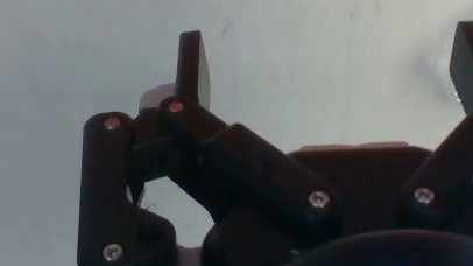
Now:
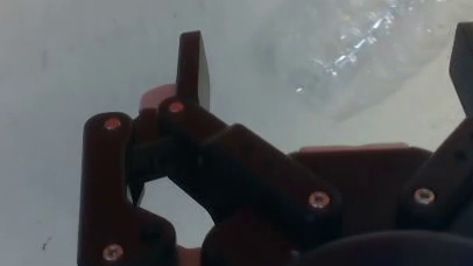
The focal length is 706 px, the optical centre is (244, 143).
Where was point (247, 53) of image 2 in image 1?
[399, 60]
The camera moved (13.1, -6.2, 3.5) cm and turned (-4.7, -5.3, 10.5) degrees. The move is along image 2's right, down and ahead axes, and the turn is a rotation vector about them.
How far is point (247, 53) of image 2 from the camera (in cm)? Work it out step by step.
Same point in image 1: (399, 60)
Lens distortion: small
Without the rotation = (399, 60) rotated by (4.7, 5.3, -10.5) degrees = (448, -36)
Parallax in x = 448 − 247 = 201 px
Pixels from centre = 448 − 244 = 204 px
Depth = (focal length × move right − pixels from centre × move ahead) / parallax = (706 × 13.1 − 204 × 3.5) / 201 = (9248.6 − 714) / 201 = 8534.6 / 201 = 42.5 cm
